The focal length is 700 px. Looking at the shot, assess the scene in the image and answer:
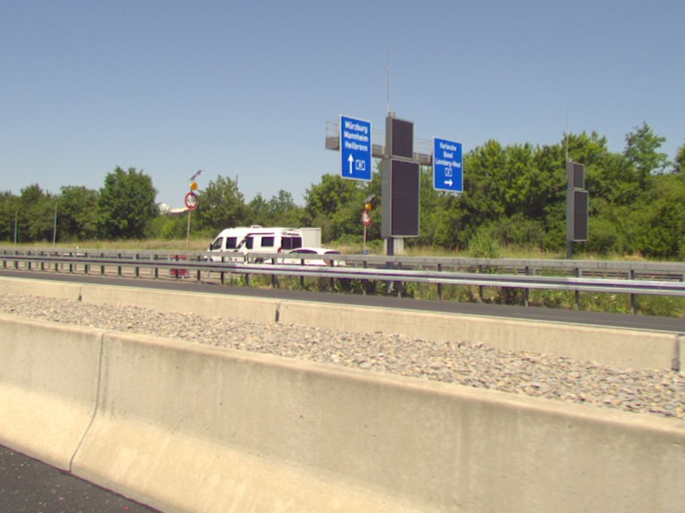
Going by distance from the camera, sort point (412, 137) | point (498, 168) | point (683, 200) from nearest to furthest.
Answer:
point (412, 137)
point (683, 200)
point (498, 168)

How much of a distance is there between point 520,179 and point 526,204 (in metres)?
2.23

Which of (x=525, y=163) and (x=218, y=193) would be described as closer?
(x=525, y=163)

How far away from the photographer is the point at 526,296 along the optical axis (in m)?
19.2

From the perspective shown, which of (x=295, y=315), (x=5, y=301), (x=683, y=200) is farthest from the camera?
(x=683, y=200)

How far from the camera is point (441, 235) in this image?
230ft

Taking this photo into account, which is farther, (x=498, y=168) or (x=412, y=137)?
(x=498, y=168)

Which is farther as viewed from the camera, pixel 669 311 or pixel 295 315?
pixel 669 311

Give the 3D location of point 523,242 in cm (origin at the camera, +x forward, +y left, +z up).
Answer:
(6159, -1553, 120)

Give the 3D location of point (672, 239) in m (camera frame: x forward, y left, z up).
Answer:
(50.24, -22.71, 1.23)

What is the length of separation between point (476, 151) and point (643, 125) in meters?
16.7

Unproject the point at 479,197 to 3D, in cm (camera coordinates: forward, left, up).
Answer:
(6625, -1271, 536)

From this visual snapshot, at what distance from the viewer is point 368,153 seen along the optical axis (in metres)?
41.2

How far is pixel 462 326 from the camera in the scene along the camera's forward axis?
1321 cm

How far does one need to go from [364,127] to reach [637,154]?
26.3 m

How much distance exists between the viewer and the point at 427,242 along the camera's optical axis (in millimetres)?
72135

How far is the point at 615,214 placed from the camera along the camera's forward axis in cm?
5513

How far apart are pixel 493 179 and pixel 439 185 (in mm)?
12480

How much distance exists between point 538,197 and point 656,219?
1183cm

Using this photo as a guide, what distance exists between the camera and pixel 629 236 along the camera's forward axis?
174 feet

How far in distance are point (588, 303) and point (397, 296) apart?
18.5 ft

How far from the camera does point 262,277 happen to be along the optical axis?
80.3 feet

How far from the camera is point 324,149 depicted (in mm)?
39749
